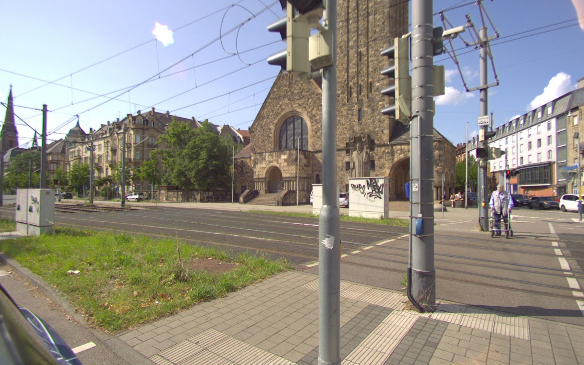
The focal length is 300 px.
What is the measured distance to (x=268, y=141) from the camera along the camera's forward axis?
4509 cm

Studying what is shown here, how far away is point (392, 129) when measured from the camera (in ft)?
114

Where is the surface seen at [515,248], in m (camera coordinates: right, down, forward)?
(5.87, 1.68, 7.80)

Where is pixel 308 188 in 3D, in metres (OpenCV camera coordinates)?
(2.74, 0.92, 40.02)

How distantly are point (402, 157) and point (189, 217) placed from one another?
78.8 ft

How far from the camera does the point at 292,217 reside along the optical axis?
16846 millimetres

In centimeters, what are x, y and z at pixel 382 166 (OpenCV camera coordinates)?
(1066, -161, 3415)

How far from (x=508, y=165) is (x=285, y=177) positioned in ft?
214

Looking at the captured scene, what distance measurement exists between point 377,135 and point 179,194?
103 ft

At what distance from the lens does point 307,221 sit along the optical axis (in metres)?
15.1

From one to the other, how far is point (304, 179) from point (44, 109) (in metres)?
26.5

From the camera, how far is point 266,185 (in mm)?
41100

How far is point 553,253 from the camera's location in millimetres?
7255

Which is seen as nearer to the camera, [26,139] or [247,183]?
[26,139]

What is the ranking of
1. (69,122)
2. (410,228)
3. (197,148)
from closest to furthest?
1. (410,228)
2. (69,122)
3. (197,148)

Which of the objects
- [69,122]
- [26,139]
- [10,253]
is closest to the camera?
[10,253]

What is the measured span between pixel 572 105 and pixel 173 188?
70014 mm

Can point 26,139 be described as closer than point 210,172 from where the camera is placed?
Yes

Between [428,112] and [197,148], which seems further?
[197,148]

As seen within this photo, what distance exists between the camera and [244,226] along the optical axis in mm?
12753

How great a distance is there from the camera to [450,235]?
1031 cm

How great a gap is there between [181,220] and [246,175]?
32662 millimetres

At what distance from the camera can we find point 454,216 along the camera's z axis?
22.0 metres
